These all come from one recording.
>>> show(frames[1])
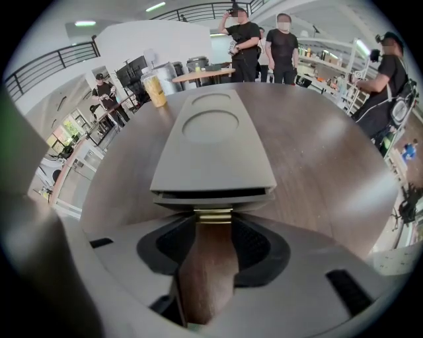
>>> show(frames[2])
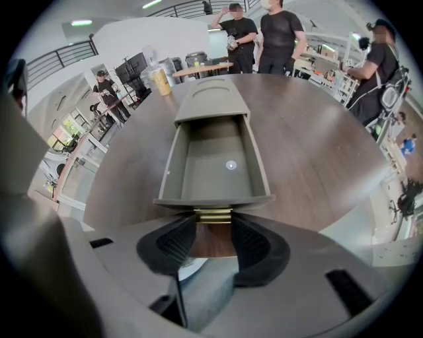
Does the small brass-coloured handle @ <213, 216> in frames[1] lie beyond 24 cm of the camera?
no

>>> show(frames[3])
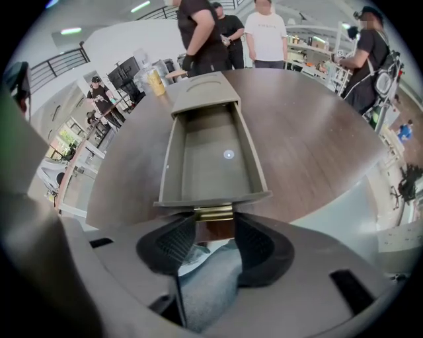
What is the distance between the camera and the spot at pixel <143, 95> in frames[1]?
about 244.5 cm

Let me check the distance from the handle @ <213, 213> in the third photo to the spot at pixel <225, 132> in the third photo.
about 13.7 cm

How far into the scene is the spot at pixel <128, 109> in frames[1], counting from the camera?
about 280.0 cm

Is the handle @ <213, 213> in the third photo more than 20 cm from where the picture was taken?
no

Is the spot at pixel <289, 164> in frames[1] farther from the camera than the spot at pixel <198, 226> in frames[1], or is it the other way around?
the spot at pixel <289, 164> in frames[1]

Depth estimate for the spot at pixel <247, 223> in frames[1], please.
about 8.2 cm

